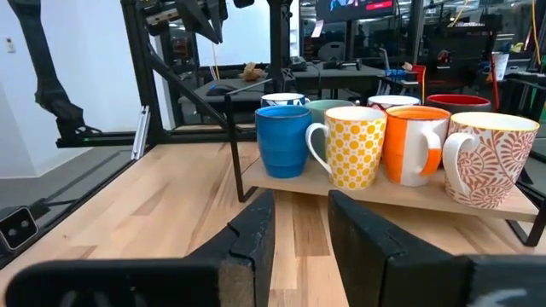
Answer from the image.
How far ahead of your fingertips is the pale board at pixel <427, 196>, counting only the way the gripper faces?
About 23.6 cm along the axis.
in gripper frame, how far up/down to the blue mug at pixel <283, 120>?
The up/down move of the end effector in its own frame that lines it up with the blue mug at pixel <283, 120> is 3.7 cm down.
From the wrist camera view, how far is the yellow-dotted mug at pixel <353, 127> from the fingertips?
26.3 cm, roughly.
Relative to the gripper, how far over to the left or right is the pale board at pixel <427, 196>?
From here, 19.3 cm to the right.
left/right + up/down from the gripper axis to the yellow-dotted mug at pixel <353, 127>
It's 8.4 cm to the right and 3.6 cm down in the gripper's frame.
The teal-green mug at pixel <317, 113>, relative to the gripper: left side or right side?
I'd say right.
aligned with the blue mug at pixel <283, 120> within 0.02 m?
No
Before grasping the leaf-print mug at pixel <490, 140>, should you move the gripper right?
Yes
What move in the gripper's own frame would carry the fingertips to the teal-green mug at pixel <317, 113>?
Measured from the fingertips in the gripper's frame, the teal-green mug at pixel <317, 113> lies 5.3 cm to the right, 4.2 cm down and 35.4 cm forward.
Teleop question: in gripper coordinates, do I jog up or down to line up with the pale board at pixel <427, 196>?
In the tool frame, pointing straight at the pale board at pixel <427, 196> requires the gripper to move down.
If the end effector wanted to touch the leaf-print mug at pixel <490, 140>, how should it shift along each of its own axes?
Measured from the fingertips in the gripper frame, the leaf-print mug at pixel <490, 140> lies 22.2 cm to the right, 3.6 cm down and 19.3 cm forward.
